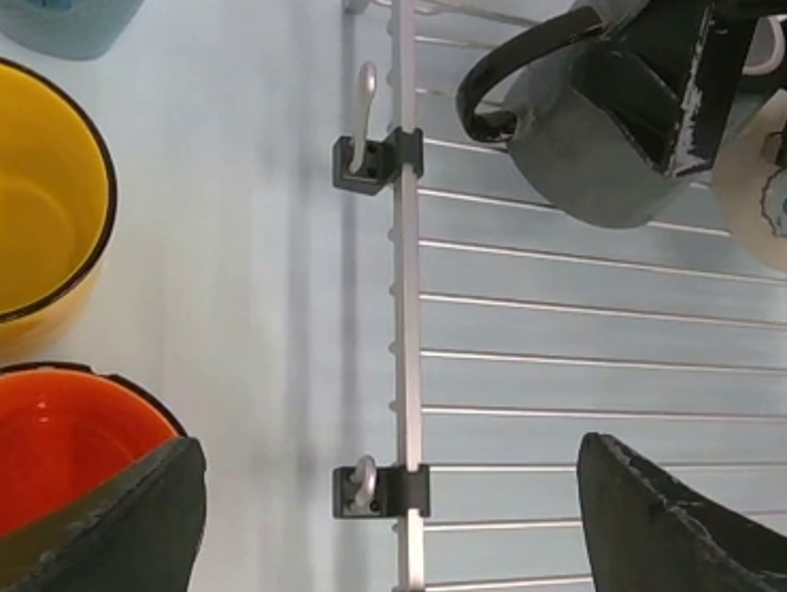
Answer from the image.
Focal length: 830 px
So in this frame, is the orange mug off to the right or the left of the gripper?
left
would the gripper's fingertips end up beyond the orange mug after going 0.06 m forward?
No
